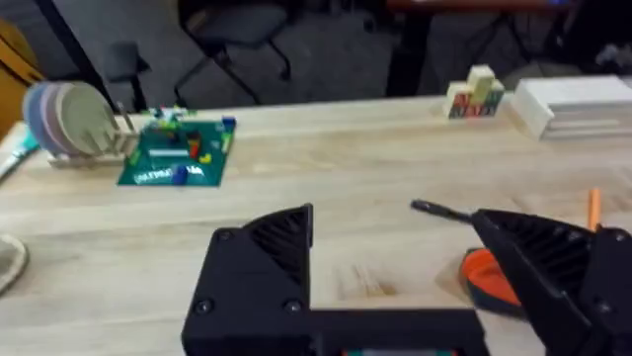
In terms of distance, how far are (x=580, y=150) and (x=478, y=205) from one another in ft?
0.79

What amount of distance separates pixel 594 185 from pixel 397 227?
328 mm

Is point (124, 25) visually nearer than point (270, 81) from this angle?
No

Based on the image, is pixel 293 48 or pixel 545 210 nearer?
pixel 545 210

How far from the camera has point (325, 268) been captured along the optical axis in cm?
46.3

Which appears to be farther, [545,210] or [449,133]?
[449,133]

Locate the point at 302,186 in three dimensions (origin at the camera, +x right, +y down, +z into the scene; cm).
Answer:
(-1.6, 0.7, 55.9)

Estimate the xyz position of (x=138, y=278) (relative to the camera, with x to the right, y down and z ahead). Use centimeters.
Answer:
(-22.0, 12.1, 45.4)

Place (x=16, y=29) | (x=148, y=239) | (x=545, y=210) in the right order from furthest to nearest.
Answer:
1. (x=16, y=29)
2. (x=545, y=210)
3. (x=148, y=239)

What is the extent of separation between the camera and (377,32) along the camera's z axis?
2.84 m

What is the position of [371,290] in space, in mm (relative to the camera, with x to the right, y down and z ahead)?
(72, 133, 443)

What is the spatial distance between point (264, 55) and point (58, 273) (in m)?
2.38

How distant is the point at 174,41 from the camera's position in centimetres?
278.4

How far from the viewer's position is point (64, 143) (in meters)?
0.54

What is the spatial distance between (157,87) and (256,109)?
6.352 ft

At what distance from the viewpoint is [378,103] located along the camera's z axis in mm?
707

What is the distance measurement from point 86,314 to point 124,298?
0.142 feet

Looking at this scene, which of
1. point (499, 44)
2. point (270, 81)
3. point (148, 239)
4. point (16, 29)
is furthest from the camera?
point (499, 44)

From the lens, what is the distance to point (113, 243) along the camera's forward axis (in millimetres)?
488

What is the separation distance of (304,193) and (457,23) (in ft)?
9.78

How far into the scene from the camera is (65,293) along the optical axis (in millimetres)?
441

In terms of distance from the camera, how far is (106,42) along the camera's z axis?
2773 mm

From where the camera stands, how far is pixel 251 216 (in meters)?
0.52
